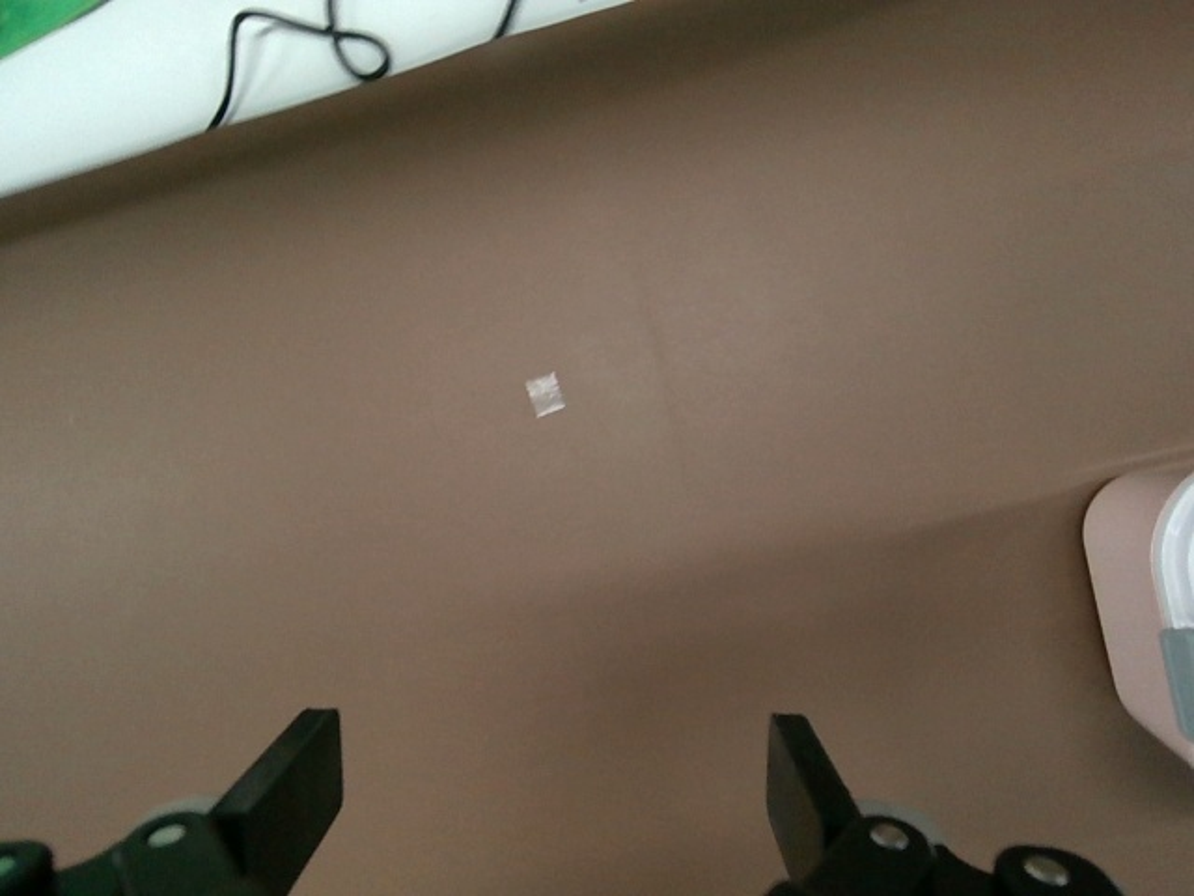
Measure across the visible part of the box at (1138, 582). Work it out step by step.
Actual size ~ 16.8 cm
Edge pixels: (1138, 473), (1138, 721)
Size in the image = 721 - 473 = 248 px
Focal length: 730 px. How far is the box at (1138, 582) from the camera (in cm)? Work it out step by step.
Distance from the camera = focal length * actual size / size in the image = 730 * 16.8 / 248 = 49.5 cm
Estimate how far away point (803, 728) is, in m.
0.140
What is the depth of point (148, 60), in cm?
56.2
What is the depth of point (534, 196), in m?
0.551
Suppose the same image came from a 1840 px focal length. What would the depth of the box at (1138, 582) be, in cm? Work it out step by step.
Distance from the camera = focal length * actual size / size in the image = 1840 * 16.8 / 248 = 124.6 cm
